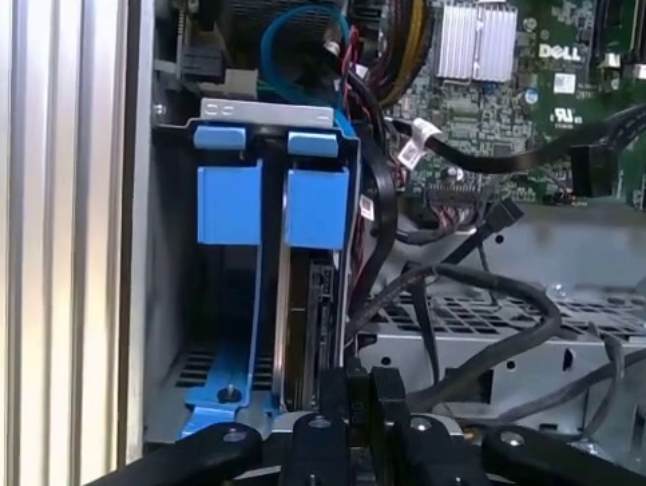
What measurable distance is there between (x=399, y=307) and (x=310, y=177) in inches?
5.17

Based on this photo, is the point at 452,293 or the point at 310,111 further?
the point at 452,293

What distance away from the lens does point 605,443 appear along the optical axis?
238 mm

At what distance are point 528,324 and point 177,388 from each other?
0.178 meters

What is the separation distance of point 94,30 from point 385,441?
297 mm

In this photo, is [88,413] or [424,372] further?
[88,413]

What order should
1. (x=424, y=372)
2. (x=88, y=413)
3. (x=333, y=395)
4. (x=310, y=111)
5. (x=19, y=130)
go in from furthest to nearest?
(x=88, y=413) > (x=19, y=130) > (x=424, y=372) > (x=310, y=111) > (x=333, y=395)

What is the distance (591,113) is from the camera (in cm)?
32.2

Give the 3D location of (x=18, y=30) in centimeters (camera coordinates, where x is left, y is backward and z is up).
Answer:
(18.2, -30.5, 12.7)

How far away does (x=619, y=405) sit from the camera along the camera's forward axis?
0.234m

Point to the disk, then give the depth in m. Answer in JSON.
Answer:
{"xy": [289, 206], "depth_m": 0.178}

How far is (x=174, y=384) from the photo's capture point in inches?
9.06

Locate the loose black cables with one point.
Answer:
(515, 285)

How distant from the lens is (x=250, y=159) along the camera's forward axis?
0.181 m

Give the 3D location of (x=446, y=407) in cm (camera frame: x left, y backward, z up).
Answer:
(-5.7, -24.8, -7.6)

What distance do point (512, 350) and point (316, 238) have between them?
0.130 m

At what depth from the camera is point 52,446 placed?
34.0 centimetres

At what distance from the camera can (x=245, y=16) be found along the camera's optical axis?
243 millimetres

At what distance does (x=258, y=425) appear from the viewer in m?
0.201
